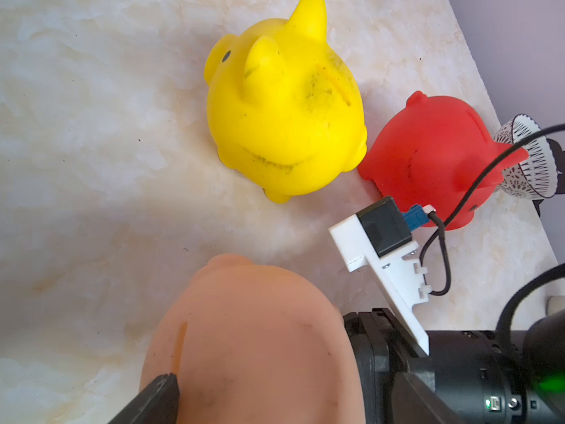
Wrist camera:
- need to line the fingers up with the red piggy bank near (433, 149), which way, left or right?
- Right.
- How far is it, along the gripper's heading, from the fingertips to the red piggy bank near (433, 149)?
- Approx. 17.5 cm.
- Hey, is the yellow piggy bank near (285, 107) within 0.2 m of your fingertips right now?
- Yes.
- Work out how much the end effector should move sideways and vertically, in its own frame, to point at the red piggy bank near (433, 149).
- Right 12.6 cm; up 4.4 cm.
